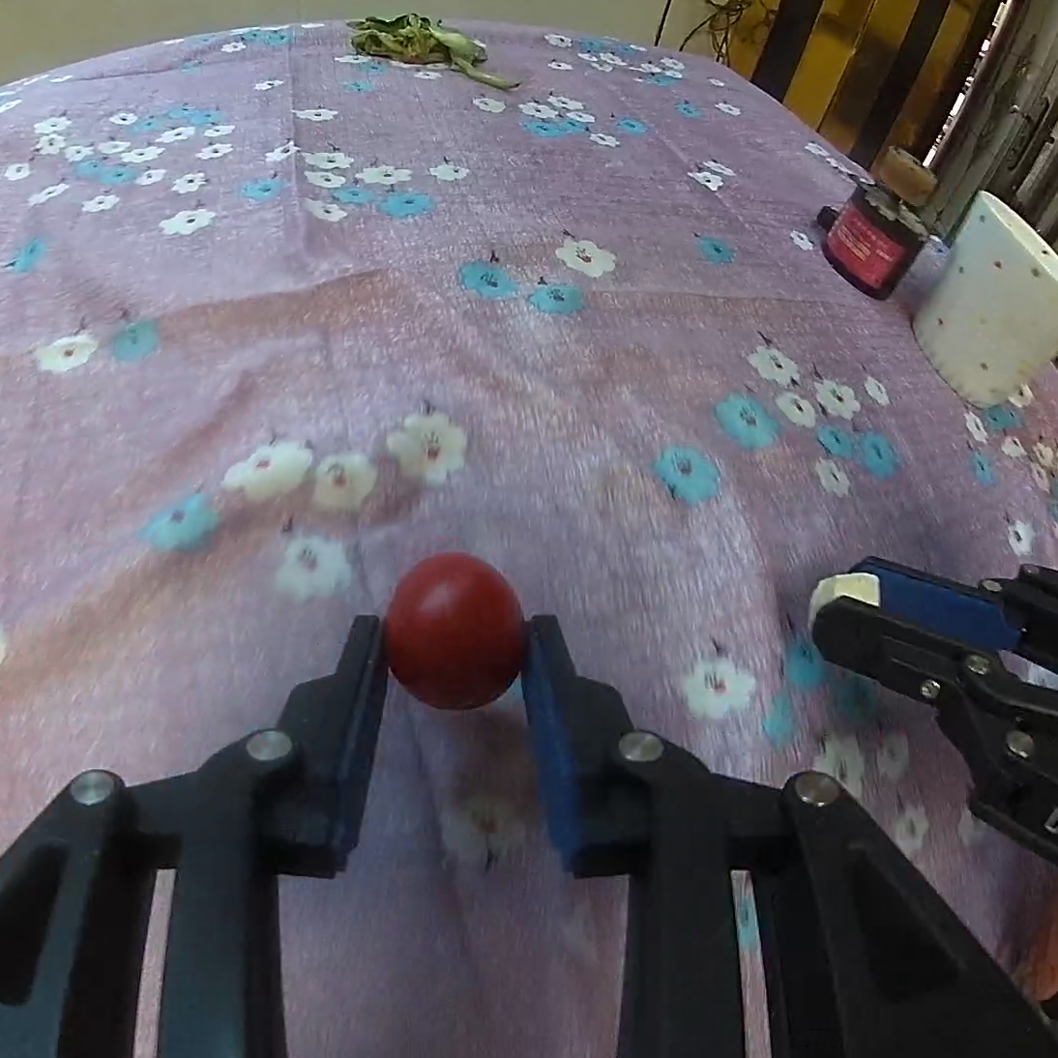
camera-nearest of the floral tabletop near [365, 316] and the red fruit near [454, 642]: the red fruit
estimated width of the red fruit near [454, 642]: 27 mm
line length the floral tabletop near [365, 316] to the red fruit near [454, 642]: 137 mm
